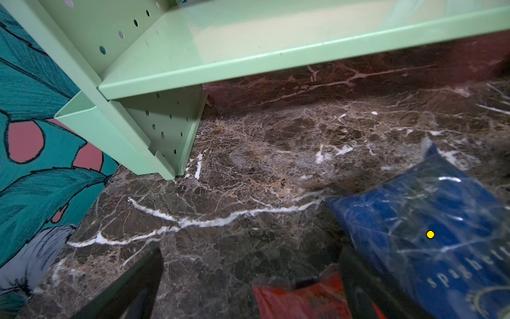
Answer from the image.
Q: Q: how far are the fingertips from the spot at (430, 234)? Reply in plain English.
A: The Euclidean distance from the gripper fingertips to the spot at (430, 234) is 9.9 centimetres.
